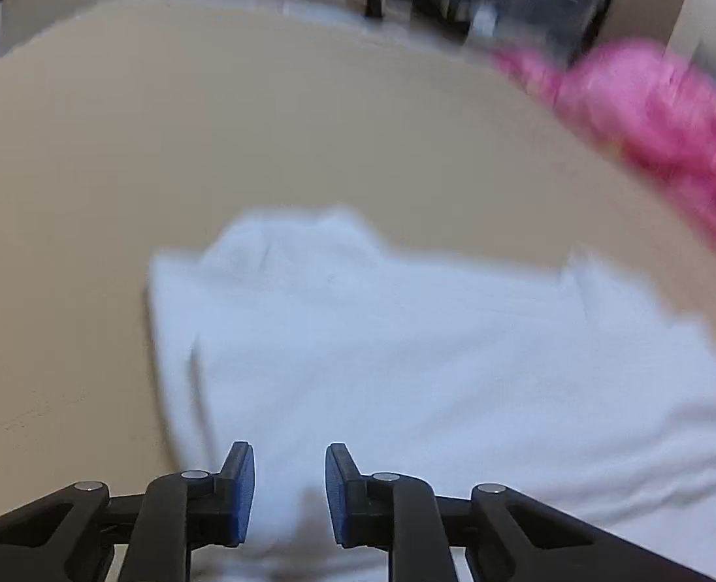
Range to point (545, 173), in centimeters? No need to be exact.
That's 65 cm.

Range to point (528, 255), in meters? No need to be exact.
0.42 m from the camera.

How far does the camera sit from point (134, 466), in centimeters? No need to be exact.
Point (134, 466) sits about 17 cm away.

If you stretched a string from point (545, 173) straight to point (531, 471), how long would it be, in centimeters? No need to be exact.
My estimate is 54 cm.

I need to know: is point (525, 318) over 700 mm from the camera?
Nope.

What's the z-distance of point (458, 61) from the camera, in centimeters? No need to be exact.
Point (458, 61) sits about 124 cm away.

